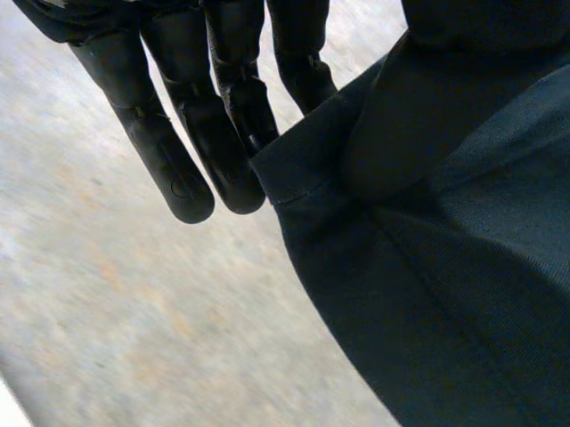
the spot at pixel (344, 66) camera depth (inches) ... 29.6
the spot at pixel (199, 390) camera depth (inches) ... 23.3
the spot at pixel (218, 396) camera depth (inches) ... 23.3
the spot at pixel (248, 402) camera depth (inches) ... 23.4
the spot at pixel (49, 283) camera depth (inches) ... 23.8
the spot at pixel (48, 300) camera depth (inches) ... 23.5
